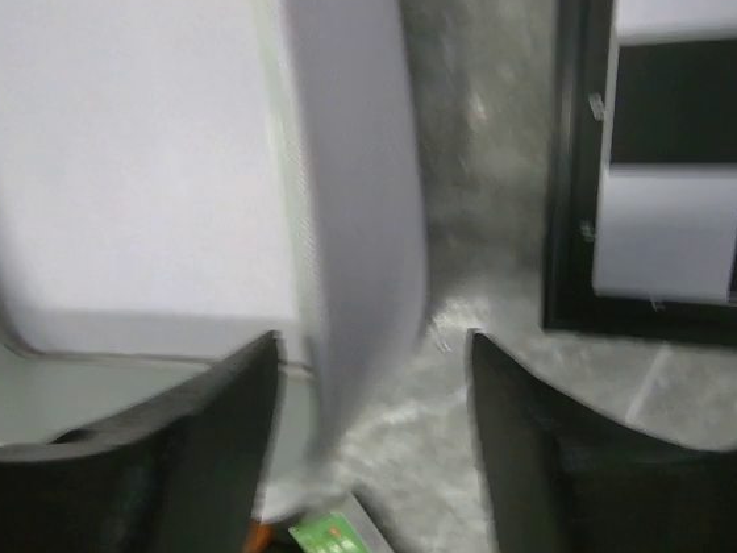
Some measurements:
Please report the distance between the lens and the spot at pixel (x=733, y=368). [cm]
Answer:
around 16.3cm
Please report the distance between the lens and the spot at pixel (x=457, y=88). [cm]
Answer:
around 17.1cm
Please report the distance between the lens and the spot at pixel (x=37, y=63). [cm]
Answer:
around 23.7cm
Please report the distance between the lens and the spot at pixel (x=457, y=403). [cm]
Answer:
around 20.6cm
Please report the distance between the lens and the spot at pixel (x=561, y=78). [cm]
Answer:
around 14.3cm
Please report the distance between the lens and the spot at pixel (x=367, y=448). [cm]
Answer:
around 23.0cm
